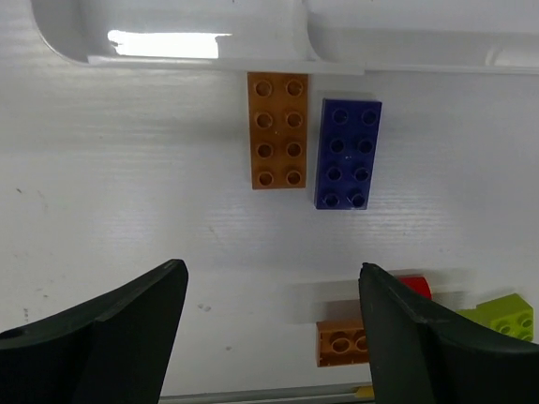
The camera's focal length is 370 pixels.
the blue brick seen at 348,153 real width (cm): 3.3
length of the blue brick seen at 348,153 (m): 0.063
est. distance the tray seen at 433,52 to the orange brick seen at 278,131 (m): 0.093
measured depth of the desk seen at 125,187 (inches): 8.4
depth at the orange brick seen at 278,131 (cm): 20.1
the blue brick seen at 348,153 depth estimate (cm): 21.0
